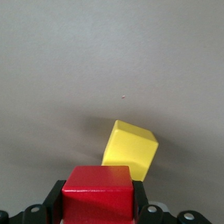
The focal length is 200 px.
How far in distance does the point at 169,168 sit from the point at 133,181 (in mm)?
135

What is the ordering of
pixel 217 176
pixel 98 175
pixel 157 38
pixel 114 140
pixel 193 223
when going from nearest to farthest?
pixel 193 223, pixel 98 175, pixel 114 140, pixel 157 38, pixel 217 176

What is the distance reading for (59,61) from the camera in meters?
0.250

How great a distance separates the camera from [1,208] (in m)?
0.289

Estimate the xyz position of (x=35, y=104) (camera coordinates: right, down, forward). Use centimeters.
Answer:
(-9.9, -1.0, 26.1)

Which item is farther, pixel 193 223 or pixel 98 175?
pixel 98 175

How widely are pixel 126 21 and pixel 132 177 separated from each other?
0.595 feet

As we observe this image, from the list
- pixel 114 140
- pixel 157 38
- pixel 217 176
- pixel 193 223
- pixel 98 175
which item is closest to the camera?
pixel 193 223

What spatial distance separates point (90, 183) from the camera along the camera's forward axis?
0.142m

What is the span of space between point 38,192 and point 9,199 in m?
0.045

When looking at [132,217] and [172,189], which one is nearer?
[132,217]

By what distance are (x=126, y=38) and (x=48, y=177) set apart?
8.36 inches

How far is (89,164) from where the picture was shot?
274 mm

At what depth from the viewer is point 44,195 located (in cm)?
28.4

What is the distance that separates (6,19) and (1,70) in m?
0.061

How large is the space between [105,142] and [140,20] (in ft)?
0.520

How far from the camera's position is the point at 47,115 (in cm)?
26.3

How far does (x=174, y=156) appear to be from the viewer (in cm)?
26.8

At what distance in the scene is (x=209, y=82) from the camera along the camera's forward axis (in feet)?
0.821

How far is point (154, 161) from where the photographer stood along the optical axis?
27.0 centimetres

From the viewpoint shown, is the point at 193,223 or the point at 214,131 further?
the point at 214,131

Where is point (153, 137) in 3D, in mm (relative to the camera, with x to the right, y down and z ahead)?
(49, 30, 235)

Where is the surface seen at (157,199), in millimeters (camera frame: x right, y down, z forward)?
(65, 123, 280)
